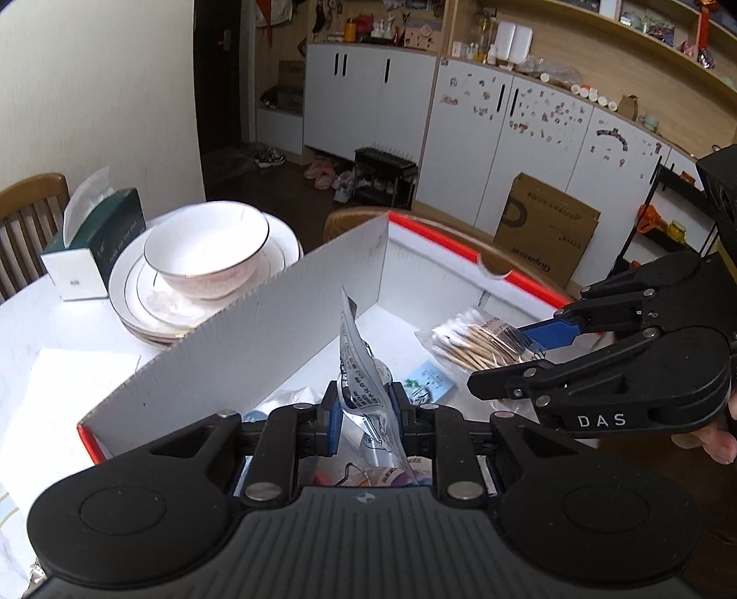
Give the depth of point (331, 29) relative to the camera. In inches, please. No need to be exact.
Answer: 72
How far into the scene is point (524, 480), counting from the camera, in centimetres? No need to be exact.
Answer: 6
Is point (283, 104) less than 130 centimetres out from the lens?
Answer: nope
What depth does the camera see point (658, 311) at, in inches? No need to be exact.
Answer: 5
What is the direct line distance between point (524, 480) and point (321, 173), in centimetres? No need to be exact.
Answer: 244
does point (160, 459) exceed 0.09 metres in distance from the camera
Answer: nope
